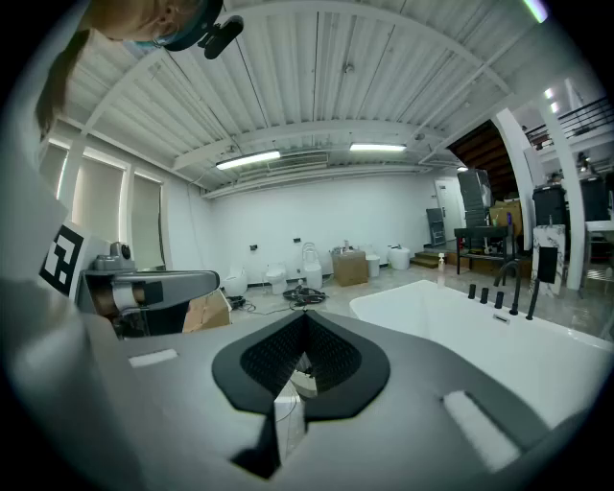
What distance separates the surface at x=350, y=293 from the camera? Approximately 2.344m.
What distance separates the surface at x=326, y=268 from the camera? Approximately 3.508m.
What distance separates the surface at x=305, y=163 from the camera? Approximately 2.795m.
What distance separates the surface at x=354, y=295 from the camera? Approximately 2.262m.
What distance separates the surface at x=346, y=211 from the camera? Approximately 3.491m.
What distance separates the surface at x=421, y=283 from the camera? Approximately 1.002m.
